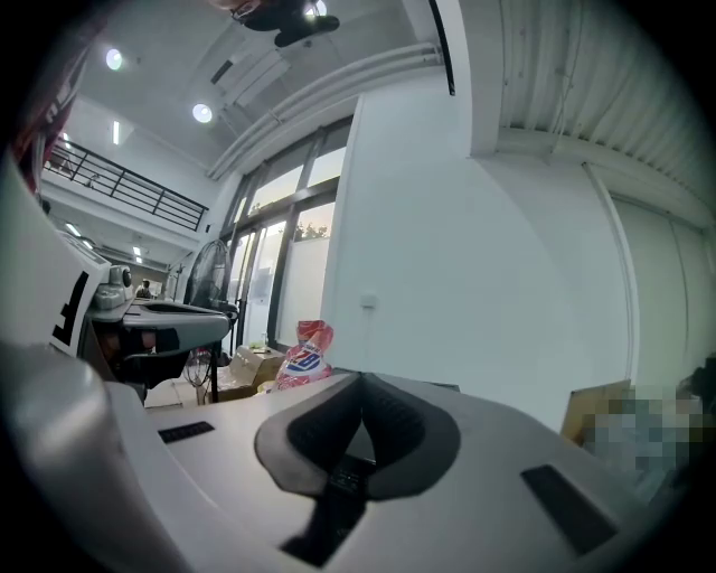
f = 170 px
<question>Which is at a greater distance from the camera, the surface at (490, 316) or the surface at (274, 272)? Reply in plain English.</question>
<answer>Farther: the surface at (274, 272)</answer>
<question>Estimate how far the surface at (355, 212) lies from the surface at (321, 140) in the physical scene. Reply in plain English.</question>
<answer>Close to 2.66 m.</answer>
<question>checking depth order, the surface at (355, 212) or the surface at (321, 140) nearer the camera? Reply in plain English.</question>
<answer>The surface at (355, 212), I think.</answer>
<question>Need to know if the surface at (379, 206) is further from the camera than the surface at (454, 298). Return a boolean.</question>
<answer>True</answer>
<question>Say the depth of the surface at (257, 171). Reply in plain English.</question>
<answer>3.51 m.</answer>
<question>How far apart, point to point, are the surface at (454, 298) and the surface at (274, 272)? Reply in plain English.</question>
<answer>Approximately 2.24 m.</answer>
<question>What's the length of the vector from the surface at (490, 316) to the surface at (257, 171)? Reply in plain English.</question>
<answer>It's about 5.42 m.</answer>
